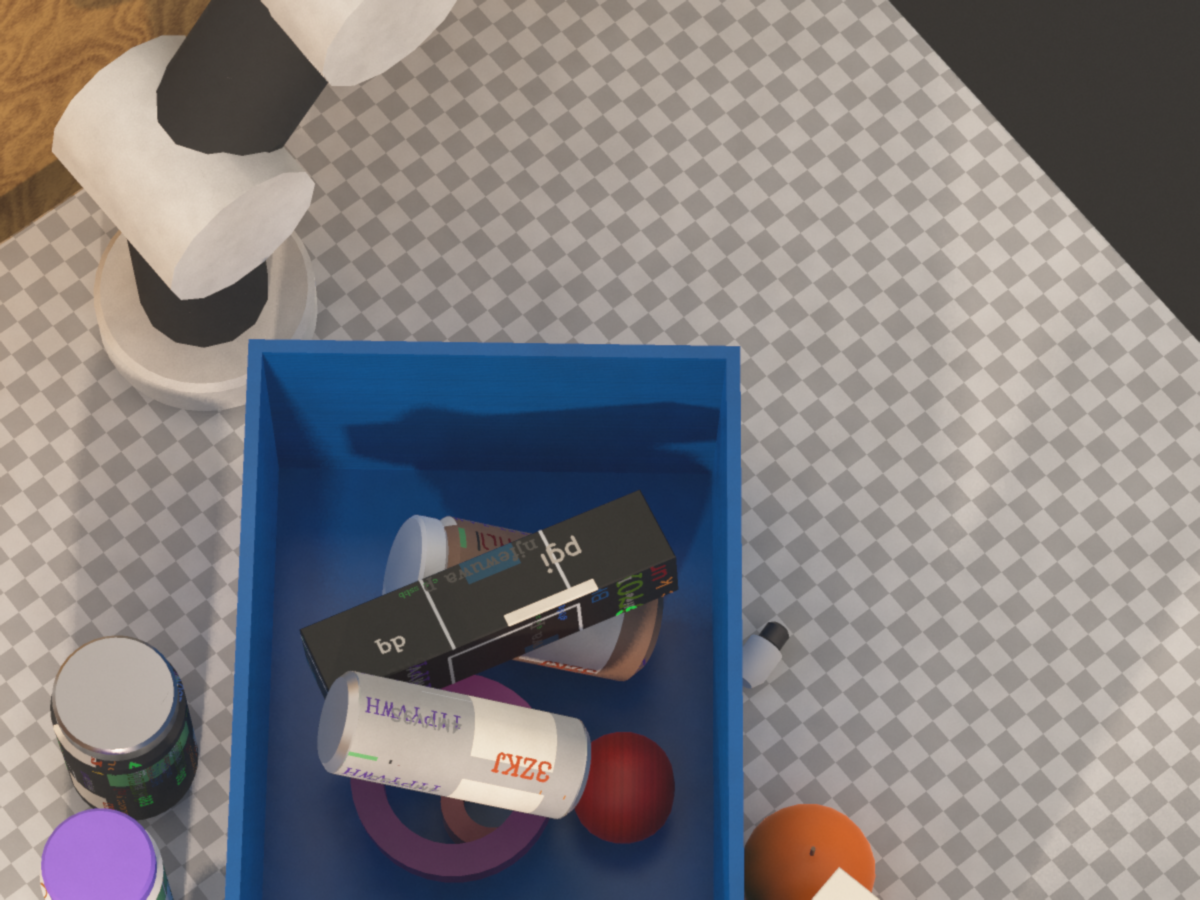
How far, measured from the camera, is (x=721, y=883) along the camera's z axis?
2.122 metres

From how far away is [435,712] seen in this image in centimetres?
206.7

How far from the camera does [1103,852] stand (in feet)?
7.303

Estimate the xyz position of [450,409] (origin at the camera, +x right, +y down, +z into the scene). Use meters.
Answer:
(-0.082, -0.022, 2.214)

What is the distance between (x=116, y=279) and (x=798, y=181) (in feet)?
1.316

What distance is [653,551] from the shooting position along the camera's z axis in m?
2.132

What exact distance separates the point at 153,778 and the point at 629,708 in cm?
27.1

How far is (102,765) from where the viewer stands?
2.129m

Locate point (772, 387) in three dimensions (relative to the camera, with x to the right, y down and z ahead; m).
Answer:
(0.099, -0.036, 2.325)

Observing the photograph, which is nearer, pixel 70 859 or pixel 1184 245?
pixel 70 859

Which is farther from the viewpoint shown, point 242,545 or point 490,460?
point 490,460

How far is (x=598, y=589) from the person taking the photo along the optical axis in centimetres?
212.3

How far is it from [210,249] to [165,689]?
9.11 inches

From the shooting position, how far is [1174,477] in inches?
90.90

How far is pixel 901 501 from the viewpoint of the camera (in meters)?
2.300

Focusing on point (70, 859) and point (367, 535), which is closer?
point (70, 859)

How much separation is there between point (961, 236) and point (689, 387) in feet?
0.847
